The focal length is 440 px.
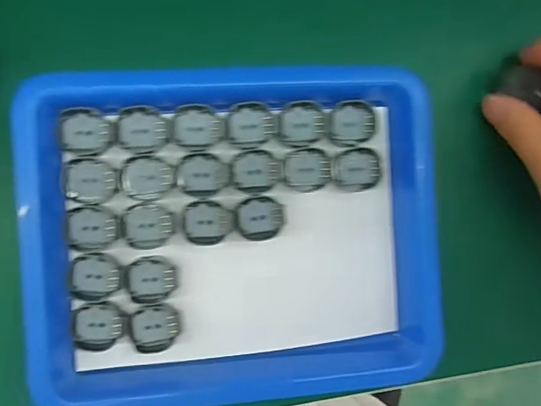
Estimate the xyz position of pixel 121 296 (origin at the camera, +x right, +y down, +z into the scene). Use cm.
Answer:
(-8.1, 5.1, 23.7)

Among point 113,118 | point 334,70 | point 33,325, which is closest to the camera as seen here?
point 33,325

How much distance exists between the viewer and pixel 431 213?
0.249 metres

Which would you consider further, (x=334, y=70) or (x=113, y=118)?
(x=334, y=70)

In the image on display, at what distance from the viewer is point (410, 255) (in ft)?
0.847

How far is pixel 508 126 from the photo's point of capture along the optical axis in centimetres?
26.4

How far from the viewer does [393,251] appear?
0.266 metres

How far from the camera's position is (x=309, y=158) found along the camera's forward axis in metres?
0.254

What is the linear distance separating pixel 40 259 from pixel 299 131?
152mm

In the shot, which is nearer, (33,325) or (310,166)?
(33,325)

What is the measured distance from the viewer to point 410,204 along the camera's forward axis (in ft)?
0.840

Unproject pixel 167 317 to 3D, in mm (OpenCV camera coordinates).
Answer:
(-57, 62, 240)

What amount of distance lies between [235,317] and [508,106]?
20.0 centimetres

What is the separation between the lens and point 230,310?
0.254 m

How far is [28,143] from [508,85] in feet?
0.899

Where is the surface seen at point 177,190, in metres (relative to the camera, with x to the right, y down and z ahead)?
(-0.051, -0.007, 0.241)

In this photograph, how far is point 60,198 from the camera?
229 millimetres

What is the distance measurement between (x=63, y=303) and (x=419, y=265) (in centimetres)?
19.6

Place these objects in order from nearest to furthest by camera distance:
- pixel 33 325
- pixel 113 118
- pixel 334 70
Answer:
1. pixel 33 325
2. pixel 113 118
3. pixel 334 70

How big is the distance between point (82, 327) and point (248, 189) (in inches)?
4.59

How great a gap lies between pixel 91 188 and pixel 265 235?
97 millimetres

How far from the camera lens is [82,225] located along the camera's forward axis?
0.233 meters
